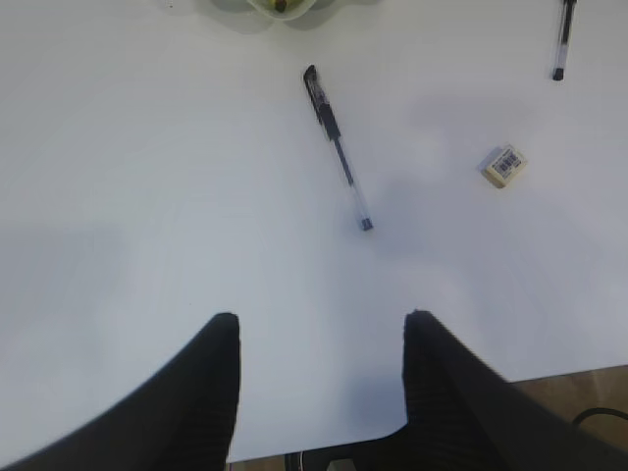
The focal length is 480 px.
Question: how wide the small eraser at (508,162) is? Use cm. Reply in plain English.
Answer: It measures about 2.2 cm.

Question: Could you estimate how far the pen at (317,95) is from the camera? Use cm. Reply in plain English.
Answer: The camera is 41.5 cm from the pen at (317,95).

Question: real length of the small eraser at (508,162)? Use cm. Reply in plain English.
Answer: I'd say 3.6 cm.

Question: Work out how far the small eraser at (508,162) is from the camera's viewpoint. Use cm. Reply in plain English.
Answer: The depth is 41.1 cm.

